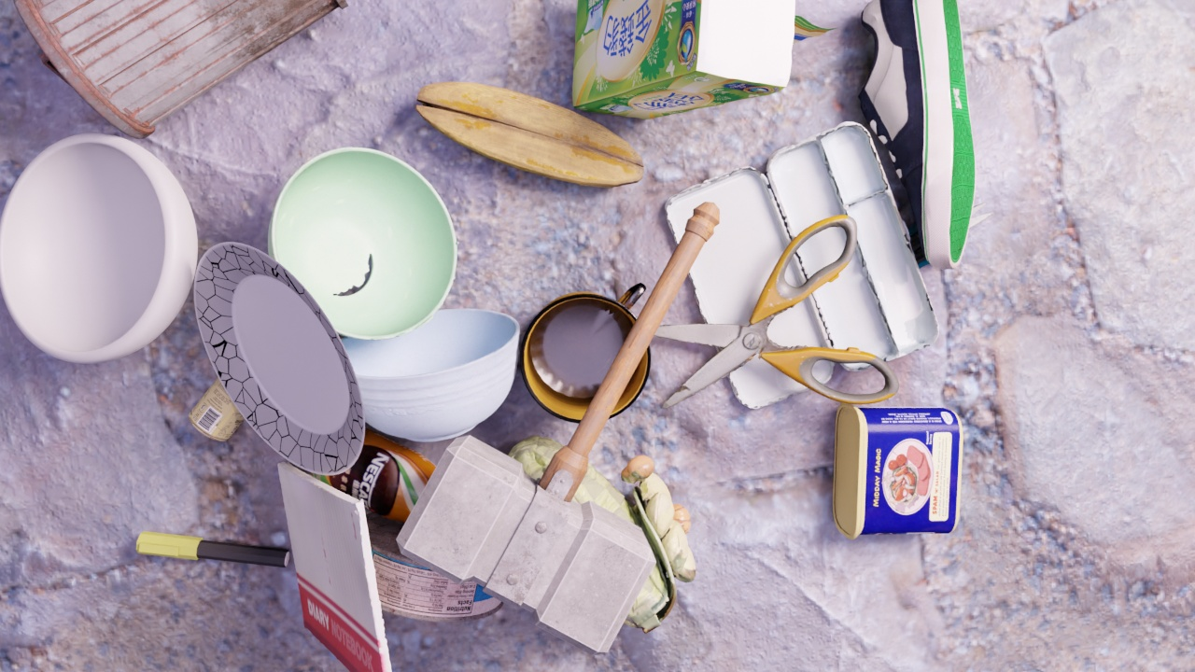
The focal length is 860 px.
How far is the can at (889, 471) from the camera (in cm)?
75.2
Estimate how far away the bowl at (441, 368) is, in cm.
68.2
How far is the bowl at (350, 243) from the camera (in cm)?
68.4
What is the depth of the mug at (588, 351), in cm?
70.5
